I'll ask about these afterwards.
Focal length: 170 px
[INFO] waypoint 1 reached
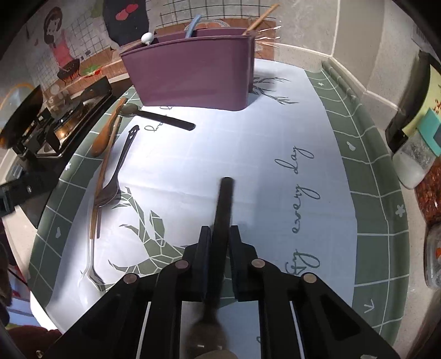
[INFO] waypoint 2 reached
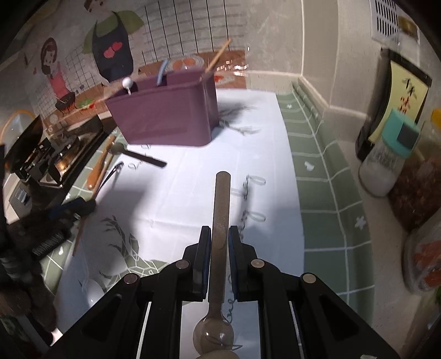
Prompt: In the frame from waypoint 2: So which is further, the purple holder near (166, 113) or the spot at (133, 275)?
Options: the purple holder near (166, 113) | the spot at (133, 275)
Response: the purple holder near (166, 113)

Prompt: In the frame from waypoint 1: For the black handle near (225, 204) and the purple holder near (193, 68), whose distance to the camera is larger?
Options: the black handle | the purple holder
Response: the purple holder

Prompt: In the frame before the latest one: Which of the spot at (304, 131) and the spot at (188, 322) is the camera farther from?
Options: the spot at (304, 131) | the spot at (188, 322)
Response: the spot at (304, 131)

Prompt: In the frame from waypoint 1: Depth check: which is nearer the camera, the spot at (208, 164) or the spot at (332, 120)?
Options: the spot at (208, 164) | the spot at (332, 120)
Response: the spot at (208, 164)

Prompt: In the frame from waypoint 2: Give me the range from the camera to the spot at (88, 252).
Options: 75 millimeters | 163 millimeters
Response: 163 millimeters

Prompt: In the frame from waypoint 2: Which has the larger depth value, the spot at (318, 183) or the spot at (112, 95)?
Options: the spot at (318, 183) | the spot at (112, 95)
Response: the spot at (112, 95)

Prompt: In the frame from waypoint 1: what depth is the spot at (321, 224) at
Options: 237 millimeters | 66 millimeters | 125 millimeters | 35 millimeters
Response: 125 millimeters

